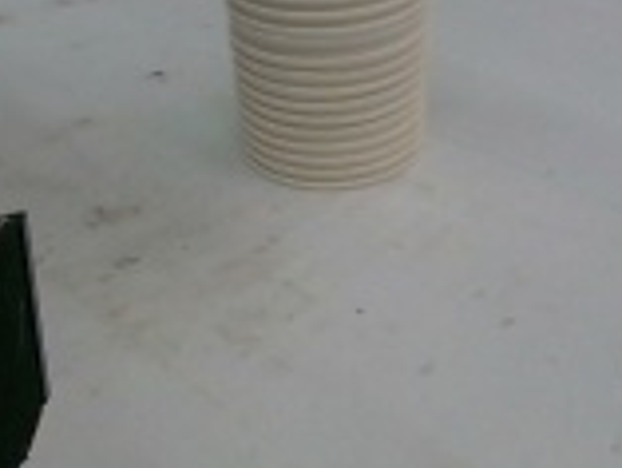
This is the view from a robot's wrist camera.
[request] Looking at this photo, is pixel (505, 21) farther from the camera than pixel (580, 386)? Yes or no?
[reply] yes
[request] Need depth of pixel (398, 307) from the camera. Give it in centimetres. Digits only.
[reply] 26.8
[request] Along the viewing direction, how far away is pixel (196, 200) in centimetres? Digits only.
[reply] 32.1
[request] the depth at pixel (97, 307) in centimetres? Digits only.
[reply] 27.4
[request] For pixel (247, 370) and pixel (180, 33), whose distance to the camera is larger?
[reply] pixel (180, 33)
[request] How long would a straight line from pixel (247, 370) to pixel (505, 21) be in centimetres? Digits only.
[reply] 26.7
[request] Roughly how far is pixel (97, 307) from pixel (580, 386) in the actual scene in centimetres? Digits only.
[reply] 14.9
